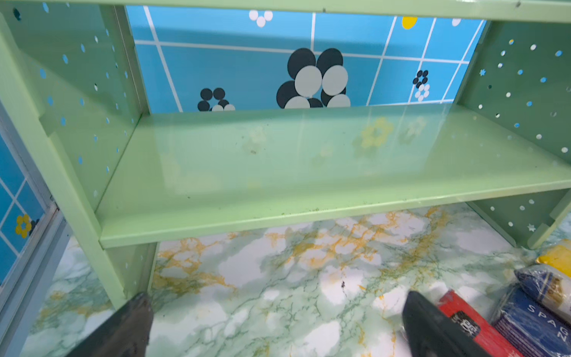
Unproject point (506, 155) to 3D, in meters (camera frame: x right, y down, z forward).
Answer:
(0.264, -0.026, 0.316)

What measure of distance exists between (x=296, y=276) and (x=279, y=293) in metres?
0.029

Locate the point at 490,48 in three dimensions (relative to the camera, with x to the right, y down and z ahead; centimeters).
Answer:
(30.0, -17.9, 37.5)

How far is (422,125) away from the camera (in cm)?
36.1

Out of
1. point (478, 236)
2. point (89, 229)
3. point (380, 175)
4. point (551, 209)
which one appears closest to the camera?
point (89, 229)

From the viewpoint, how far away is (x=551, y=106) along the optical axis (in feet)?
1.047

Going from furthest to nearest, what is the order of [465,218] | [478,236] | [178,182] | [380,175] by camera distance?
[465,218] > [478,236] > [380,175] > [178,182]

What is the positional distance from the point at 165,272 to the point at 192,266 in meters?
0.030

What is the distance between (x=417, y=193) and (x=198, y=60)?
1.180 ft

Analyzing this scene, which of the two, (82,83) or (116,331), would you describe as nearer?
(116,331)

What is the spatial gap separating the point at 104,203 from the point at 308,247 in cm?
24.0

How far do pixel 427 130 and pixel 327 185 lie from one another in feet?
0.643

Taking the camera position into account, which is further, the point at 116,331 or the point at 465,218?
the point at 465,218

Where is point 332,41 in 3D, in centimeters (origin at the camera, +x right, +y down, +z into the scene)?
(8.3, -23.3, 45.0)

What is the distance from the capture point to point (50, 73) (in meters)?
0.150

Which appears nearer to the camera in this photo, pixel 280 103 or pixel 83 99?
pixel 83 99

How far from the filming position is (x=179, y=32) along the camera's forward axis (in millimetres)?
367

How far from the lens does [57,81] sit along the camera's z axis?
15.6 cm

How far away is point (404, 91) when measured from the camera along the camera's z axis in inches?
22.18

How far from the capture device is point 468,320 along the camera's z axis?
0.267 metres

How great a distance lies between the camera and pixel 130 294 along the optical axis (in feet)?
0.769

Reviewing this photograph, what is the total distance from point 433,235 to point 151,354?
0.372 meters

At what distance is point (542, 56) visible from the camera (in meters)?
0.318
